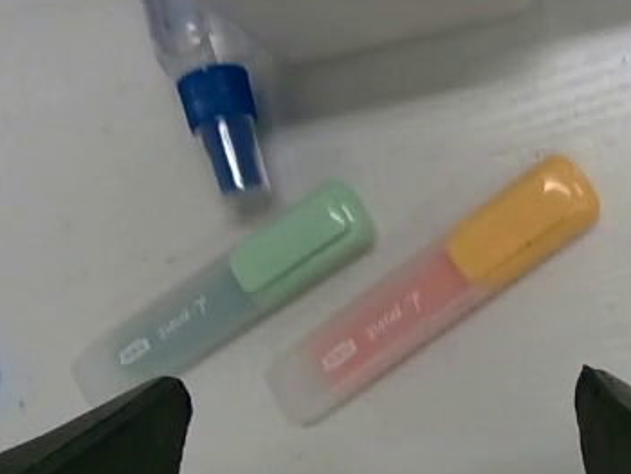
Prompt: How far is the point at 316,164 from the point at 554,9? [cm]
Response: 9.0

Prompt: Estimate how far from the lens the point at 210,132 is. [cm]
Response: 23.1

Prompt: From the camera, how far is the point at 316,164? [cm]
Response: 24.1

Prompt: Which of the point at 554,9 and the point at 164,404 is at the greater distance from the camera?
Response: point at 554,9

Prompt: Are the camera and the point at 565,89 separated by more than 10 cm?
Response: yes

